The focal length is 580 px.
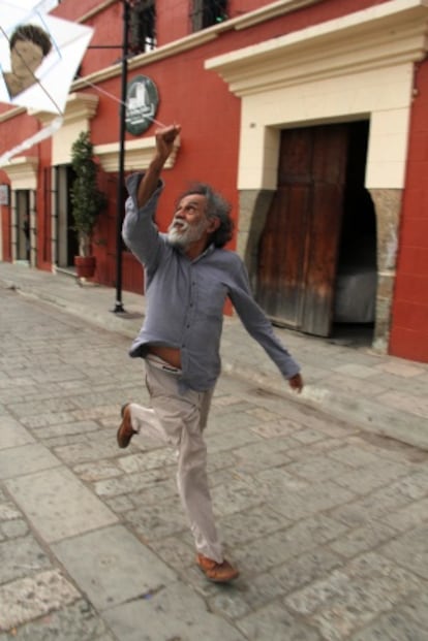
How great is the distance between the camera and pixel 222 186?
29.2 ft

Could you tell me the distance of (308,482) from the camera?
379 centimetres

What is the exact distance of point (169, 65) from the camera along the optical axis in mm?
9961

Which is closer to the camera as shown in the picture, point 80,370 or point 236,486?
point 236,486

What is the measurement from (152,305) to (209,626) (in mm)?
1419

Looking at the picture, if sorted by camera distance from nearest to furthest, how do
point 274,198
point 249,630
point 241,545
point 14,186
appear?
point 249,630 → point 241,545 → point 274,198 → point 14,186

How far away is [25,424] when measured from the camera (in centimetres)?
462

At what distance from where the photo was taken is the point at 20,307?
10.6m

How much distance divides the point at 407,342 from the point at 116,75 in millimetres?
8174

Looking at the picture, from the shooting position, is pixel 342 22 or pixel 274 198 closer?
pixel 342 22

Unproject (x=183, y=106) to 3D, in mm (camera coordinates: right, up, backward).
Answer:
(-512, 3594, -9688)

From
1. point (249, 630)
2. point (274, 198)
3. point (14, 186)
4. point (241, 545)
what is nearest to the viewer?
point (249, 630)

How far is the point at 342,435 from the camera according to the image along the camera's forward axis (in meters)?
4.79

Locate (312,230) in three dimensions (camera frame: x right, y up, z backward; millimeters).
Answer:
(1326, 1208, -7746)

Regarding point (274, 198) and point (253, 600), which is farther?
point (274, 198)

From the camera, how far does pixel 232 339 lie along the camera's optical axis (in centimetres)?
761

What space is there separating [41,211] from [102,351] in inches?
355

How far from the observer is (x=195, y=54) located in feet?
30.7

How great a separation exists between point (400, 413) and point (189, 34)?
24.6ft

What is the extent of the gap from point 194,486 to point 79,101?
439 inches

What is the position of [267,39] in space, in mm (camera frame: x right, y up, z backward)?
(733, 3870, -7938)

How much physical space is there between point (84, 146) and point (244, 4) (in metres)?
4.99

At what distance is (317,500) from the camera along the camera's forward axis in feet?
11.6
